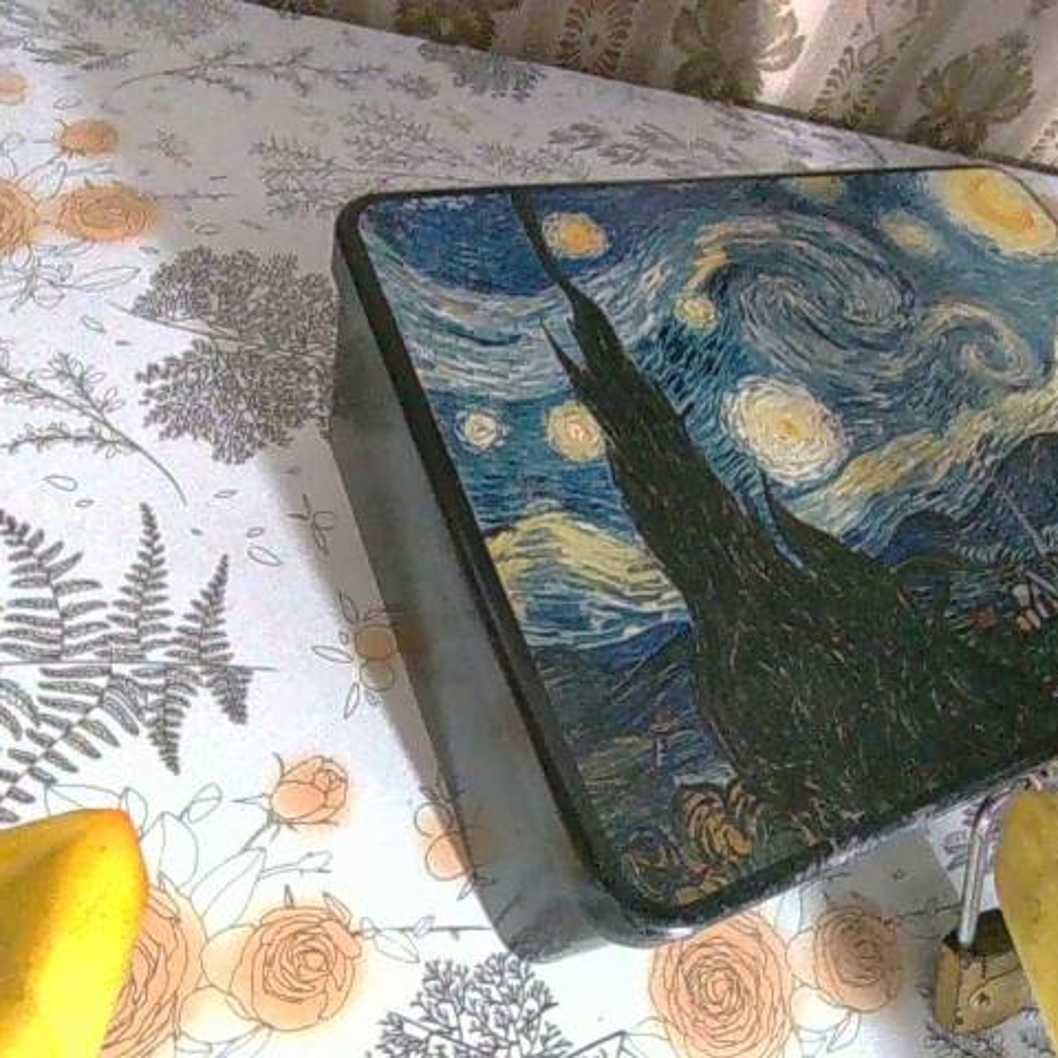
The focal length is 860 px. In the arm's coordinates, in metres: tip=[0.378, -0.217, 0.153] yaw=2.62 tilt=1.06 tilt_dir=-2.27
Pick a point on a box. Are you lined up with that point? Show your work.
Box: pixel (812, 463)
Going straight down, the gripper lands at: (405, 980)
Offset right in the image ≈ 0.076 m
Offset up in the image ≈ 0.101 m
Image right, in the arm's axes = (cos(yaw), sin(yaw)) = (cos(2.62), sin(2.62)) = (-0.867, 0.498)
Image up, in the arm's axes = (-sin(yaw), cos(yaw)) = (-0.498, -0.867)
Move = offset right × image right + offset up × image up = 0.076 × (-0.867, 0.498) + 0.101 × (-0.498, -0.867) = (-0.116, -0.050) m
Goal = tip + move = (0.378, -0.217) + (-0.116, -0.050) = (0.262, -0.267) m
Distance to move = √((-0.116)² + (-0.050)²) = 0.126 m
Lined up (within 0.02 m)? 0.126 ≥ 0.02, so no
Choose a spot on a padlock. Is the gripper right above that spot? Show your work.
Padlock: pixel (970, 981)
Going straight down, the gripper lands at: (405, 980)
Offset right in the image ≈ 0.140 m
Offset up in the image ≈ -0.001 m
Image right, in the arm's axes = (cos(yaw), sin(yaw)) = (cos(2.62), sin(2.62)) = (-0.867, 0.498)
Image up, in the arm's axes = (-sin(yaw), cos(yaw)) = (-0.498, -0.867)
Move = offset right × image right + offset up × image up = 0.140 × (-0.867, 0.498) + (-0.001) × (-0.498, -0.867) = (-0.121, 0.071) m
Goal = tip + move = (0.378, -0.217) + (-0.121, 0.071) = (0.257, -0.146) m
Distance to move = √((-0.121)² + 0.071²) = 0.140 m
Lined up (within 0.02 m)? 0.140 ≥ 0.02, so no
